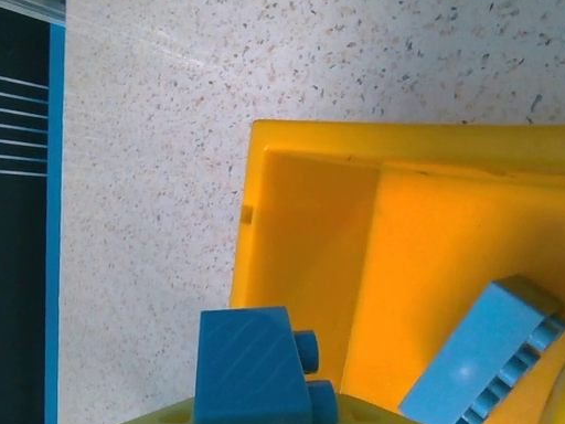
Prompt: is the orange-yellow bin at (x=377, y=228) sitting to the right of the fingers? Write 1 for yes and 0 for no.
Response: 1

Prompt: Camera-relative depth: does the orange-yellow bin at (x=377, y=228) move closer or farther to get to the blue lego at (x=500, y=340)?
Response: closer

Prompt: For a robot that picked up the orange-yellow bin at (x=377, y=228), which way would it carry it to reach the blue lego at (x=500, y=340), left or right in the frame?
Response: right

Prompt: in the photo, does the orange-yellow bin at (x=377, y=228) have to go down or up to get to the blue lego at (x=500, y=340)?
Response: down

